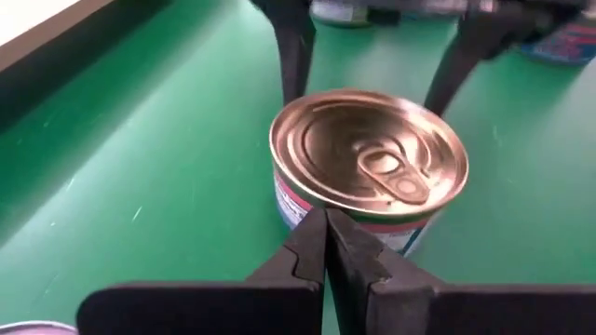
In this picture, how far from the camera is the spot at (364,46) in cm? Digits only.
26.0

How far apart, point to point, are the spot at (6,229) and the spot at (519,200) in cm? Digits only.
27.7

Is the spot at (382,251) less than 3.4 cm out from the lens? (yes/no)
No

